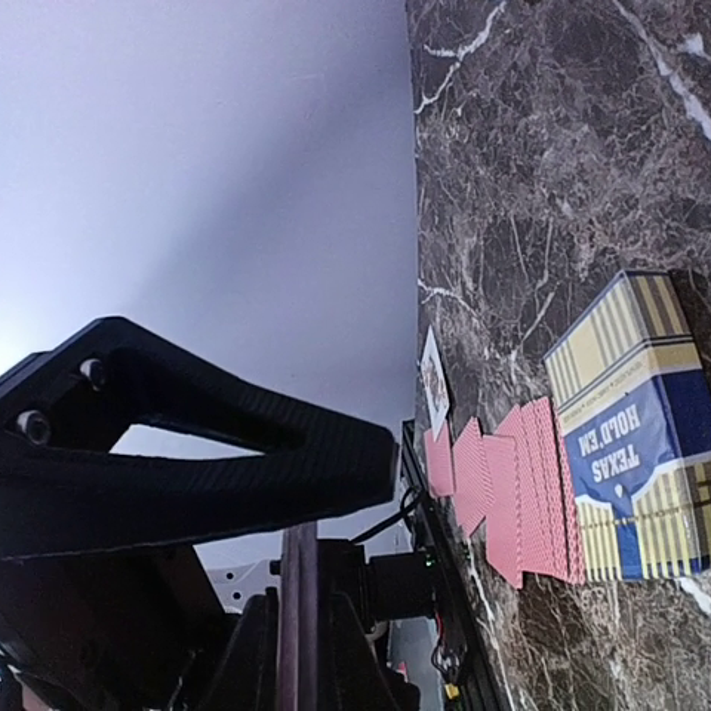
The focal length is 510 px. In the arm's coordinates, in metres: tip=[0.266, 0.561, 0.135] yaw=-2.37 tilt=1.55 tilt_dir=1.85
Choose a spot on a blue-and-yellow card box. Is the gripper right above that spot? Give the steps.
Blue-and-yellow card box: at (656, 510)
Where the gripper would land: (298, 614)
Gap right in the picture ~ -0.004 m
Gap up in the picture ~ -0.021 m (as if seen from straight overhead; perspective puts the point's pixel above the landing spot)
Picture right, in the arm's axes = (cos(yaw), sin(yaw)) = (cos(-2.37), sin(-2.37)) = (-0.717, -0.697)
Picture up, in the arm's axes = (-sin(yaw), cos(yaw)) = (0.697, -0.717)
Move = gap right * picture right + gap up * picture up = -0.004 * (-0.717, -0.697) + (-0.021) * (0.697, -0.717) = (-0.012, 0.018) m
Target = tip + move = (0.266, 0.561) + (-0.012, 0.018) = (0.254, 0.579) m
Distance to move = sqrt((-0.012)**2 + 0.018**2) = 0.022 m
Lined up (within 0.02 m)? 0.022 >= 0.02, so no
